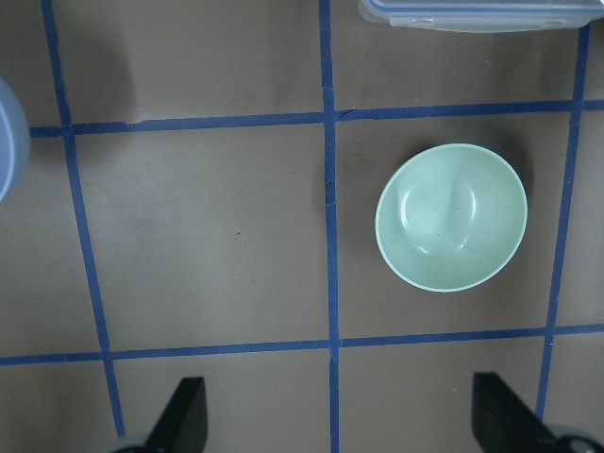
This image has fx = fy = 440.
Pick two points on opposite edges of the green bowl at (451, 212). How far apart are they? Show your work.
True size ~ 13.4 cm
Edges: (417, 286), (485, 149)
Size in pixels = sqrt((485 - 417)**2 + (286 - 149)**2) = 153 px
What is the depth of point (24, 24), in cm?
38.4
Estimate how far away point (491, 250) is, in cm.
41.2
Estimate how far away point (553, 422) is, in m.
0.511
